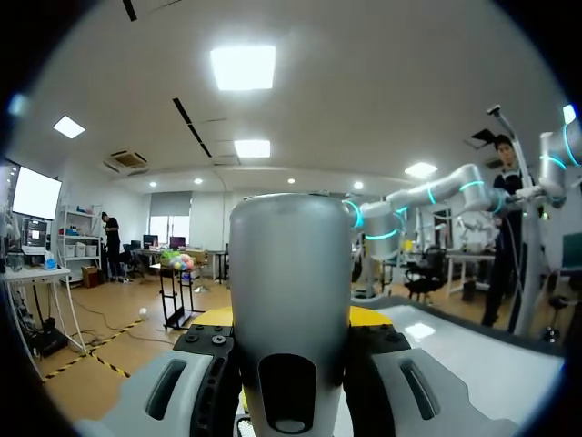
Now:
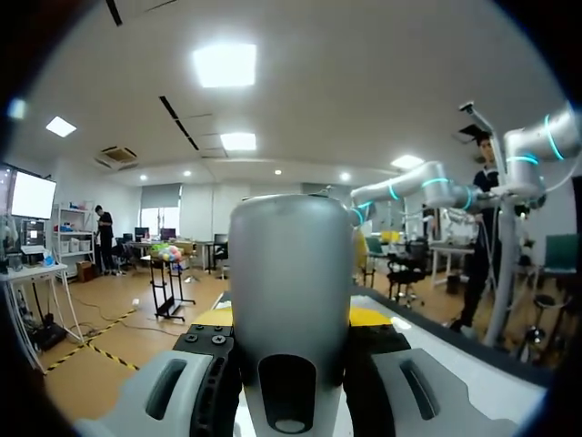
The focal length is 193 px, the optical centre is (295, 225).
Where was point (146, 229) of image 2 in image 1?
[155, 237]
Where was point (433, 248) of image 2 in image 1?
[449, 255]
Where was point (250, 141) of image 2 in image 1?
[264, 148]
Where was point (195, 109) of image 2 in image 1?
[209, 113]
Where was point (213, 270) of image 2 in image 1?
[223, 280]
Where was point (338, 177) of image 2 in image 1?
[351, 185]
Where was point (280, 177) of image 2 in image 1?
[293, 185]
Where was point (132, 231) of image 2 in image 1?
[140, 238]
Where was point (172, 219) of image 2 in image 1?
[182, 228]
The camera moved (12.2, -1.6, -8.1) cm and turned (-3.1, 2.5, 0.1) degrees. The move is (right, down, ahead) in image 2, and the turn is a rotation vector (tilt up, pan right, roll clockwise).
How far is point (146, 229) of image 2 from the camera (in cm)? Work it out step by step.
In image 1: (155, 237)
Lens distortion: too large to triangulate
Depth ≈ 416.2 cm
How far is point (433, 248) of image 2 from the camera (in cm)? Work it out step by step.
In image 1: (449, 255)
Lens distortion: too large to triangulate
Depth ≈ 282.7 cm
